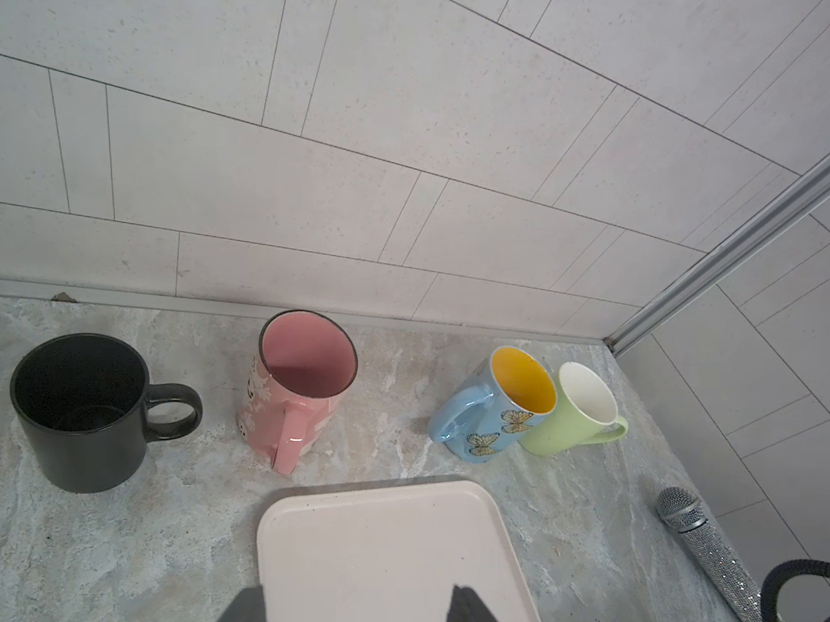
* **range to the black mug at (x=81, y=388):** 0.34 m
* **range to the beige tray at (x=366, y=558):** 0.39 m
* **range to the pink mug at (x=303, y=369):** 0.41 m
* **the pink mug at (x=303, y=369) side relative to gripper (left/right):** left
* **the black mug at (x=81, y=388) side-to-side offset relative to the gripper:** 0.22 m left
